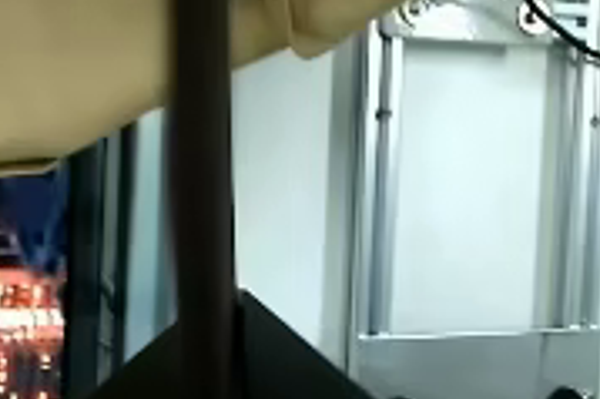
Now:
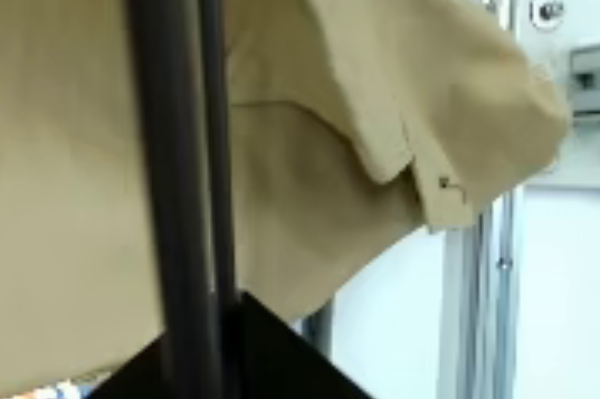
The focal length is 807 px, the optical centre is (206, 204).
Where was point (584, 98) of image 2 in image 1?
out of view
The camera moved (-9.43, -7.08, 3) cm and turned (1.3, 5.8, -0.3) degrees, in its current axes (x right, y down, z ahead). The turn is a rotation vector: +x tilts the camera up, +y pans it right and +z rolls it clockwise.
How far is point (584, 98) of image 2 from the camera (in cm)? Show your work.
Match in image 1: out of view, so can't triangulate
Estimated depth ≈ 38.6 cm
